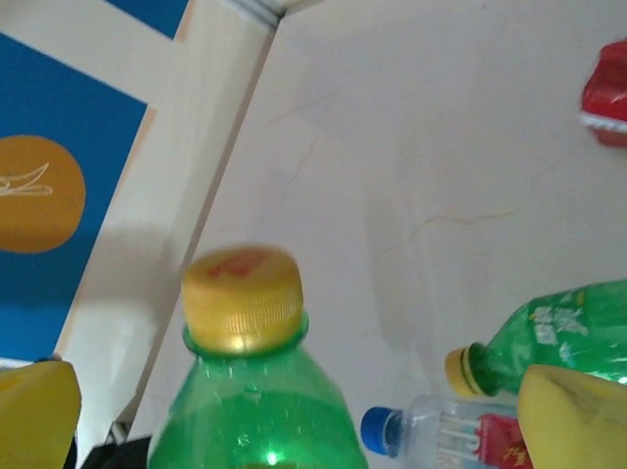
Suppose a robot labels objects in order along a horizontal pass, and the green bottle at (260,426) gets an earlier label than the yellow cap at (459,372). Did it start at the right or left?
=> left
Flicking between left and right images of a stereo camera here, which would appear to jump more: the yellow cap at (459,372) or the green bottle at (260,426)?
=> the green bottle
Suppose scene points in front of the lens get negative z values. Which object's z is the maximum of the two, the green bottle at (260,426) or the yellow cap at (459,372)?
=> the green bottle
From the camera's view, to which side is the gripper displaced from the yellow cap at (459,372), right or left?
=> left
